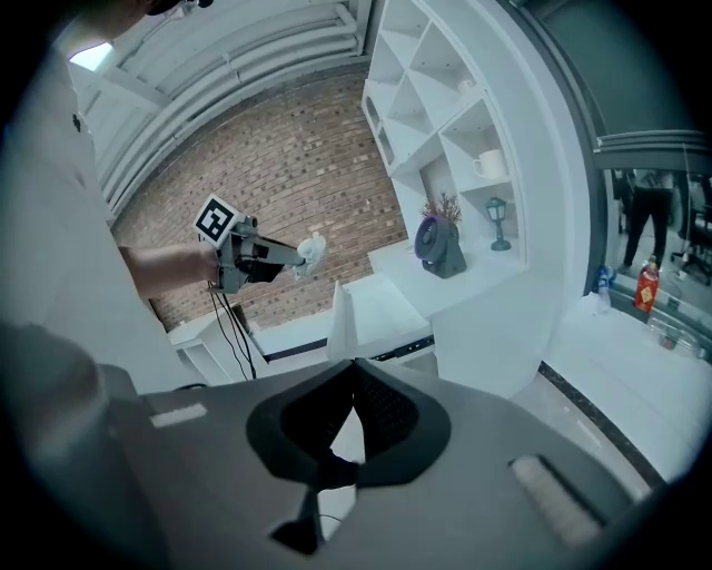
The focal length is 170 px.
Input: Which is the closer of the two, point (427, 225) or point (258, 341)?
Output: point (427, 225)
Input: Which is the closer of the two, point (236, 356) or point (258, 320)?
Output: point (236, 356)
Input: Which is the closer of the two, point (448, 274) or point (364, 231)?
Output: point (448, 274)
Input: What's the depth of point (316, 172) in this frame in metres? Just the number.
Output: 1.20
